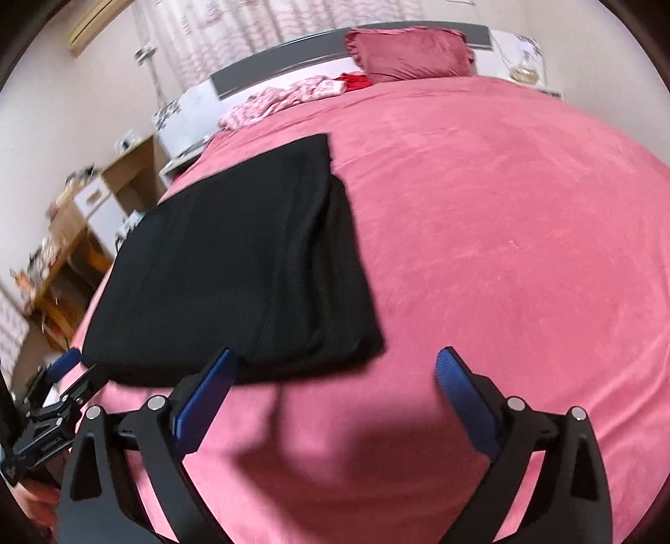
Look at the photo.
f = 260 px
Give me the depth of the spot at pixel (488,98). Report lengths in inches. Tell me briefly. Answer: The spot at pixel (488,98) appears at a camera distance of 21.1 inches.
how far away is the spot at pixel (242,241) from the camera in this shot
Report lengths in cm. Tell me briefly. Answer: The spot at pixel (242,241) lies at roughly 17.7 centimetres from the camera.
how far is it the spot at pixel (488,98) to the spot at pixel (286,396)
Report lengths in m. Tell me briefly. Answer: Between the spot at pixel (488,98) and the spot at pixel (286,396), the distance is 0.897 metres.
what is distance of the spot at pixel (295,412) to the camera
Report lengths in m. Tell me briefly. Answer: The distance from the camera to the spot at pixel (295,412) is 0.140 metres.
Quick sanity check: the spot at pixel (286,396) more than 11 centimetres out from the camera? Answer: Yes.
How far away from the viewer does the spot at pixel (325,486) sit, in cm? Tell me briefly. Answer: In this image, the depth of the spot at pixel (325,486) is roughly 10.1 centimetres.
